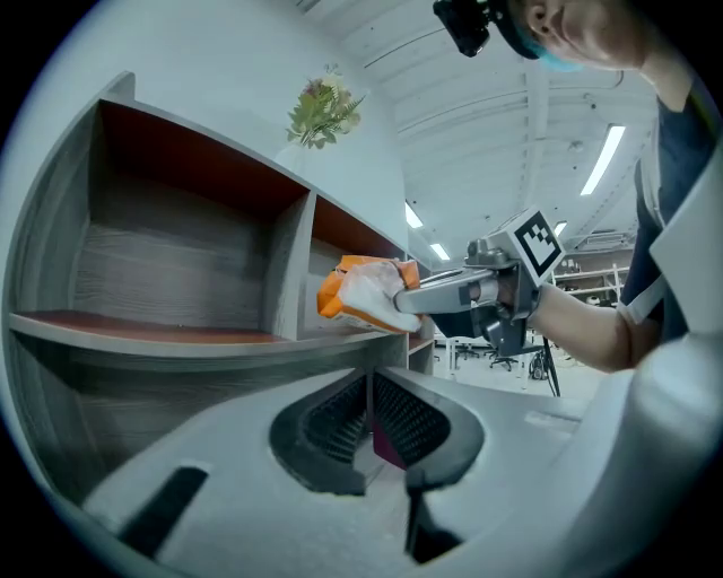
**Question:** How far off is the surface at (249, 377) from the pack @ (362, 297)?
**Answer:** That's roughly 9.7 inches.

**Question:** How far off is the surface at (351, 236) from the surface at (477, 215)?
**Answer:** That's roughly 136.7 inches.

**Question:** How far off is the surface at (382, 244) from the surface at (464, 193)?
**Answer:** That's roughly 110.6 inches.

